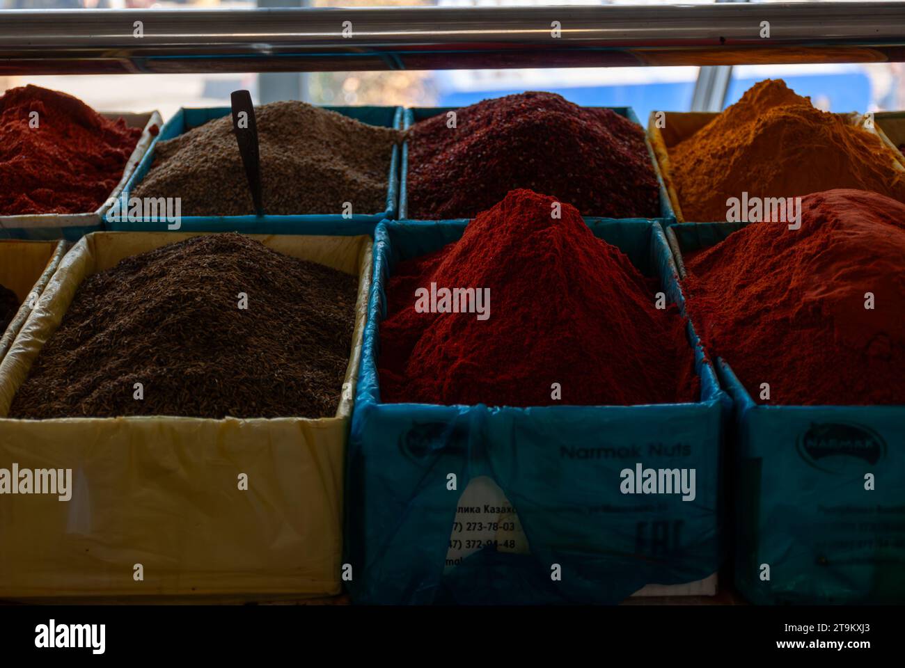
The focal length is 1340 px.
* **the pile of dried tea leaf seen at (200, 337) observed depth (inches):** 46.3
* **the blue plastic bag liner seen at (527, 476) width, estimated (inches):** 11.8
